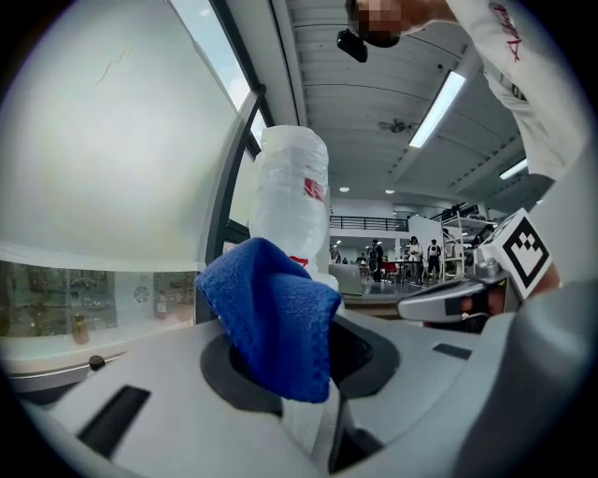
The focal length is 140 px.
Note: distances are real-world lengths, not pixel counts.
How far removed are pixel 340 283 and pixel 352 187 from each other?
6.866 ft

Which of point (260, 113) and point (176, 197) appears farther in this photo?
point (260, 113)

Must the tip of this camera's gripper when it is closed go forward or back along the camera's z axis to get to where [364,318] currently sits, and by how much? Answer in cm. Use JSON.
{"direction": "back", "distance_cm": 3.0}

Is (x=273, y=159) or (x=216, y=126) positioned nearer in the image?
(x=273, y=159)

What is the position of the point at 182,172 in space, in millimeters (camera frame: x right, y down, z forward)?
(-580, -329, 545)

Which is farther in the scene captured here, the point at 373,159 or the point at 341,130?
the point at 373,159

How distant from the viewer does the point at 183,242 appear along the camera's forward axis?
60.1 cm

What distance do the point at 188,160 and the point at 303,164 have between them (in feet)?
2.121

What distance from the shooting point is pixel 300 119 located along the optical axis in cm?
150.6

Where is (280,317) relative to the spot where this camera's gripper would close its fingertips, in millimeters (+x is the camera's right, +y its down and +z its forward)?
(-19, -5, -32)

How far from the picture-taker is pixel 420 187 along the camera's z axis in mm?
2618

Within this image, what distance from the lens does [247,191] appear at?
4.070 feet

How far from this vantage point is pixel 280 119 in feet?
4.692

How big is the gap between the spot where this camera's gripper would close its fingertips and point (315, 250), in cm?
28.3

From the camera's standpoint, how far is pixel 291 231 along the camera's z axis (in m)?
0.347

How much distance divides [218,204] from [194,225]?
180 millimetres

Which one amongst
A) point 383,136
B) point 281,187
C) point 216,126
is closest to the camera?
point 281,187

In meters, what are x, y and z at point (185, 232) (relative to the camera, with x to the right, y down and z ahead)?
(-0.585, -0.027, 0.610)

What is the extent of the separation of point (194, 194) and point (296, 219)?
0.664 meters

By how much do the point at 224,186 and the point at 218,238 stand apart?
322 millimetres

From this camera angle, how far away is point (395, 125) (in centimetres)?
121.6

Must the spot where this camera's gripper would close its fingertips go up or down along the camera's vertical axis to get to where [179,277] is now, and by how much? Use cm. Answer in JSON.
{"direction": "down", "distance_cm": 15.8}

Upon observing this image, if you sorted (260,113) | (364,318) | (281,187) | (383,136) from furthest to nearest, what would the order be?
(383,136), (260,113), (281,187), (364,318)

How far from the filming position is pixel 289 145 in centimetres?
36.4

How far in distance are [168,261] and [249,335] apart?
73.1 cm

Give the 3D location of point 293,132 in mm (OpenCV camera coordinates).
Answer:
(-16, -322, 368)

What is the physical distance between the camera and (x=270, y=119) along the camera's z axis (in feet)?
4.619
